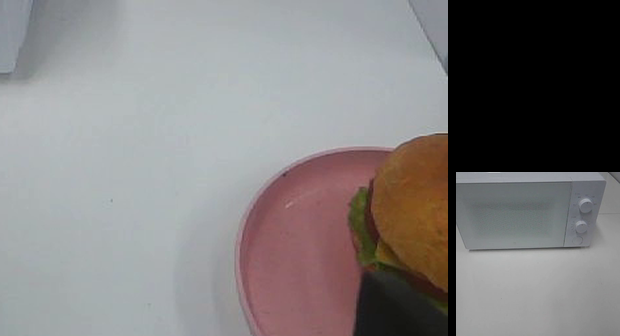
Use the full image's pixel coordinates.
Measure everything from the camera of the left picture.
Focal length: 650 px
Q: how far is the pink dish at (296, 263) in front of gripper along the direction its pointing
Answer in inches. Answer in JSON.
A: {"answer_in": 9.8}
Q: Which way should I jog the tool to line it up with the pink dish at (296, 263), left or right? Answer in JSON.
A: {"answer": "right"}
